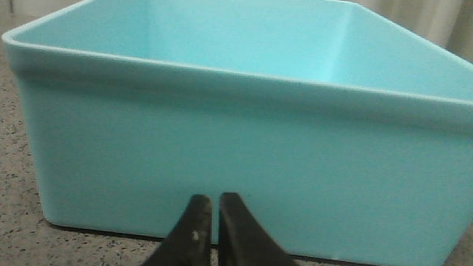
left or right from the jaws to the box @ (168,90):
Left
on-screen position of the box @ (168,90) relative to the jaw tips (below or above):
Above
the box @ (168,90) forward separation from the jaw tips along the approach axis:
2.8 in
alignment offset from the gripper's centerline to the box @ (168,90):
Left 0.7 in, then up 1.0 in
